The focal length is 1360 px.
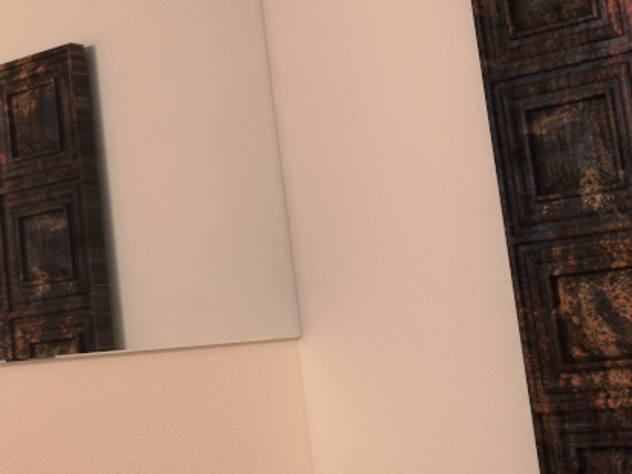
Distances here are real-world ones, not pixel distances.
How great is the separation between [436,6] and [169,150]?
618 mm

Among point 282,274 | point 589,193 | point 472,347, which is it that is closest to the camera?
point 589,193

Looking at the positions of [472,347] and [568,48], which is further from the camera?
[472,347]

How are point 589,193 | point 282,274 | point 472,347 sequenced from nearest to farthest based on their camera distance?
point 589,193 → point 472,347 → point 282,274

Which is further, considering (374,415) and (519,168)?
(374,415)

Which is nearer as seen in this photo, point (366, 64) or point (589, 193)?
point (589, 193)

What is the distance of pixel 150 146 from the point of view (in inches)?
105

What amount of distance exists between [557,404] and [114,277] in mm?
852

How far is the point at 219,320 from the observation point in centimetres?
273

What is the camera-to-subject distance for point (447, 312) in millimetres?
2721

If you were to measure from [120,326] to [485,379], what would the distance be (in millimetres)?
721

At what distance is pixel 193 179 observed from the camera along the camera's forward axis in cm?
274

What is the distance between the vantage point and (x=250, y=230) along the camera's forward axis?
2854 mm

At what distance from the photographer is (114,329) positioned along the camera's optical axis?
98.4 inches

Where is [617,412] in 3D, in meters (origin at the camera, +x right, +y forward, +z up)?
(0.54, 2.45, -0.32)

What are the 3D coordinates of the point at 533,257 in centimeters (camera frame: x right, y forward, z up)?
(41, 253, -4)

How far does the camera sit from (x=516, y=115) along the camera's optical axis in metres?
2.57

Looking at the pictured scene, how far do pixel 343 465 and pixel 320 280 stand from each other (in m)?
0.39

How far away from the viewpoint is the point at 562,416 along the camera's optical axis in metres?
2.51

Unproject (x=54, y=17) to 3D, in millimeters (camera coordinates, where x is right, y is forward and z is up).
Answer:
(-485, 2509, 407)

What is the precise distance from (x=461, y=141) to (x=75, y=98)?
2.50 ft

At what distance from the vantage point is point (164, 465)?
2572 mm

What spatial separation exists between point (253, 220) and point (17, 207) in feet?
2.08
